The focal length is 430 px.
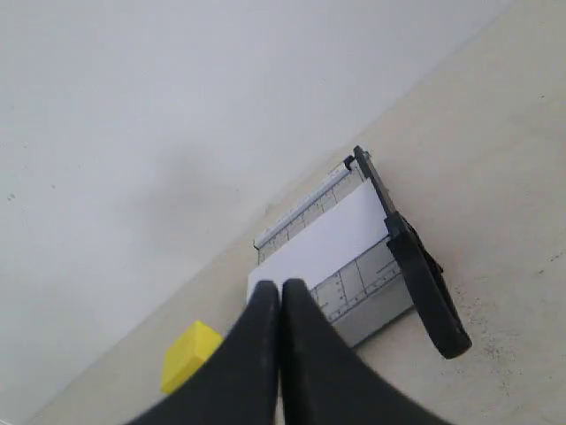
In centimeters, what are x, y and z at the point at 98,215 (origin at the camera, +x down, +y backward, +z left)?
(3.8, -74.9, 31.3)

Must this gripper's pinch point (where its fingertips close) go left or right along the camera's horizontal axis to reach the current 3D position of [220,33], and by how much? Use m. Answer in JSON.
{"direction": "left", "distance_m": 0.085}

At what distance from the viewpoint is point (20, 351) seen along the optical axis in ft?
2.932

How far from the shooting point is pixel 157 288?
82.8 centimetres

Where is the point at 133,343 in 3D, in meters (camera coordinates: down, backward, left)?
(0.282, -0.828, 0.279)

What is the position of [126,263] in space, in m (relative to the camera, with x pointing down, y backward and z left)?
(0.127, -0.799, 0.284)

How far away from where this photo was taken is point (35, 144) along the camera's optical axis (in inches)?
26.88

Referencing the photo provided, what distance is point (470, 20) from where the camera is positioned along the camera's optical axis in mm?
620

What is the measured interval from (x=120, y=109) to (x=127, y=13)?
138 millimetres

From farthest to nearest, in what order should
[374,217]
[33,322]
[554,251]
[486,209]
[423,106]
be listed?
1. [33,322]
2. [423,106]
3. [374,217]
4. [486,209]
5. [554,251]

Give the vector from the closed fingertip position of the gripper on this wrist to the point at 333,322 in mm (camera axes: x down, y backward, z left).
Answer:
(80, -259, -46)

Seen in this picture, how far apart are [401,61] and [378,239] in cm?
34.5

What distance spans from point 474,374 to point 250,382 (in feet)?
0.921

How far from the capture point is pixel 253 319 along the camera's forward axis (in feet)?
0.305

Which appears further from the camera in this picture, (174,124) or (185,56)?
(174,124)

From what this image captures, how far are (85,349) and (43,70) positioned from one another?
0.566 meters

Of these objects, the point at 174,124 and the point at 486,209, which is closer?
the point at 486,209

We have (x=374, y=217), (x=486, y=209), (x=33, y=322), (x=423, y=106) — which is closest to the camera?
(x=486, y=209)

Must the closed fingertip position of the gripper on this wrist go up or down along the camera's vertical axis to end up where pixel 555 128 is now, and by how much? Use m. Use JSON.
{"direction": "up", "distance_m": 0.090}

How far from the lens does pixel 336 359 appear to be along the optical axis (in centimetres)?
7.8

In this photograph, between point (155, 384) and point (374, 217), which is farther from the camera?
point (155, 384)

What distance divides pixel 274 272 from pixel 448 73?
374 mm

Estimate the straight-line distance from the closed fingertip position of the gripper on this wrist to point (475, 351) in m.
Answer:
0.246

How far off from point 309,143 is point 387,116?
12.7 cm

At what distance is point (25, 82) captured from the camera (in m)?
0.636

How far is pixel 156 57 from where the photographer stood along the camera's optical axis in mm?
626

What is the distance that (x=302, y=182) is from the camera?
0.731 metres
